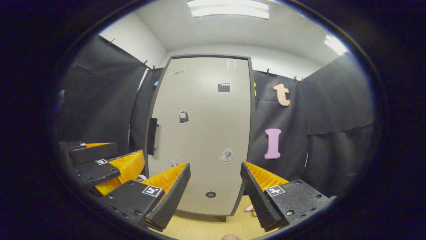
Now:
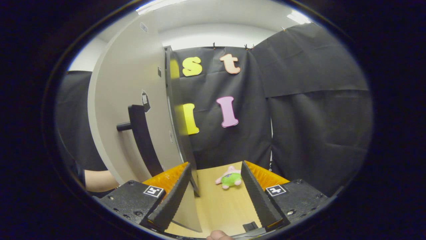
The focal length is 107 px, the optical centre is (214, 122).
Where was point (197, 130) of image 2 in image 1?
hidden
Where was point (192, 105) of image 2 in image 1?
hidden
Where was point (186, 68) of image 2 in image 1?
hidden
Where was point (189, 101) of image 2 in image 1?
hidden
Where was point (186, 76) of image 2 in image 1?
hidden
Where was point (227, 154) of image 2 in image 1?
hidden
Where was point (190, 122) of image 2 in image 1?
hidden
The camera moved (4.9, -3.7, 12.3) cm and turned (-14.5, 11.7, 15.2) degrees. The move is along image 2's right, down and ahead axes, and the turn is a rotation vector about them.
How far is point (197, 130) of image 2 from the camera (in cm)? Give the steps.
Match in image 1: hidden, so can't triangulate
Depth by eye ~ 96.0 cm
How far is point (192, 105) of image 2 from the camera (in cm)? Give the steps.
Match in image 1: hidden, so can't triangulate
Depth by eye ~ 97.0 cm
